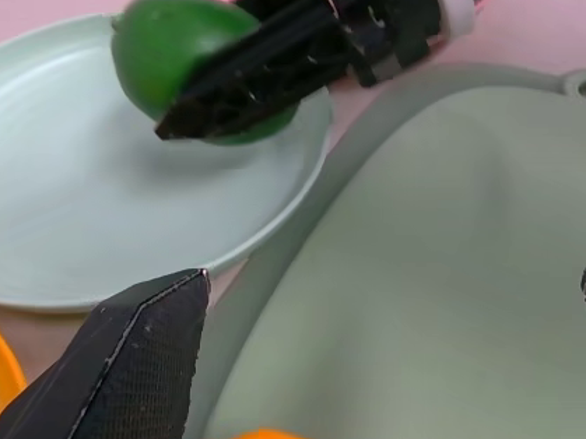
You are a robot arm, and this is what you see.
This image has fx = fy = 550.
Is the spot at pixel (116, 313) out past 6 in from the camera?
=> nope
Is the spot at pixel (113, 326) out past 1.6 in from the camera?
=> yep
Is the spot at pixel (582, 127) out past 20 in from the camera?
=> nope
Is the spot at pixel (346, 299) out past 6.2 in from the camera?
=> yep
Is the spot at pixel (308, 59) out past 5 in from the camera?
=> yep
